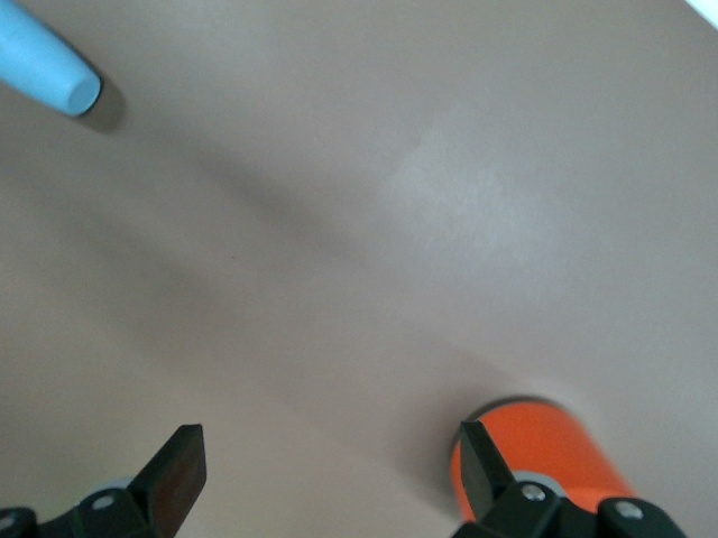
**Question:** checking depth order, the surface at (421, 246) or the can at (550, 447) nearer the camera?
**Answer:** Pretty sure it's the can at (550, 447).

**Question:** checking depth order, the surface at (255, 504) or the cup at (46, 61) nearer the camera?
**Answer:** Pretty sure it's the cup at (46, 61).

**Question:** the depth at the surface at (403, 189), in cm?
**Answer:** The depth is 50.5 centimeters.

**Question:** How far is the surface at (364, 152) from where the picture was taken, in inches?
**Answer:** Approximately 19.6 inches.

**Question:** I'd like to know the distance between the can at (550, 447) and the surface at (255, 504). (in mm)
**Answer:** Roughly 404 millimeters in a straight line.

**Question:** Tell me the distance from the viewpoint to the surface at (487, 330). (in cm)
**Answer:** Depth: 53.3 centimeters.

